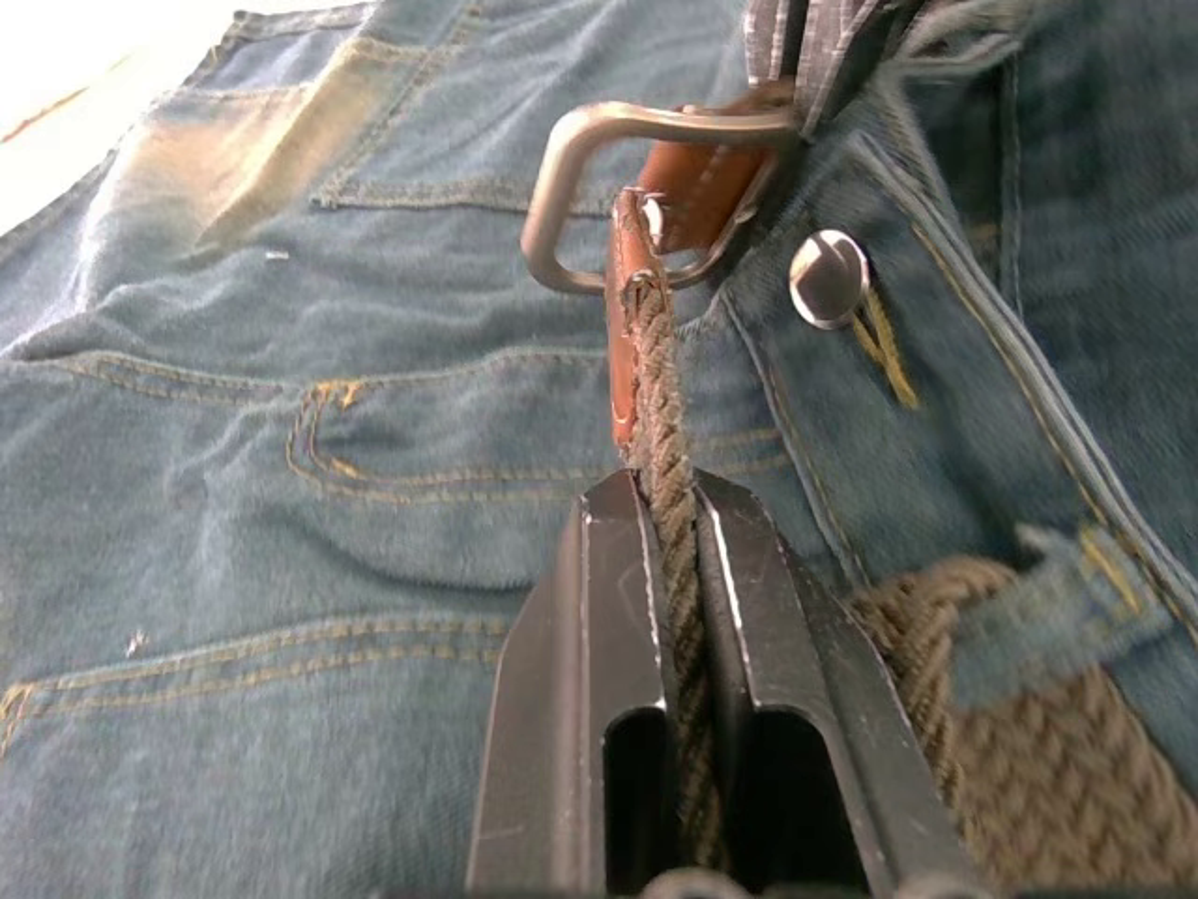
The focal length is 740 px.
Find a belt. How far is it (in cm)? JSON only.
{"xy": [659, 403], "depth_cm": 8.5}
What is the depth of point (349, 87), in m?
0.323
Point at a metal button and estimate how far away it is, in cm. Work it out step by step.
Position in the image: (828, 276)
Opposite edges: (803, 319), (853, 241)
Span in the image = sqrt((853 - 803)^2 + (319 - 241)^2) = 93 px
True span: about 1.6 cm
Depth = focal length * true span / span in the image = 740 * 1.6 / 93 = 12.7 cm
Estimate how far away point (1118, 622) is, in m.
0.085
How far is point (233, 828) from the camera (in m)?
0.141
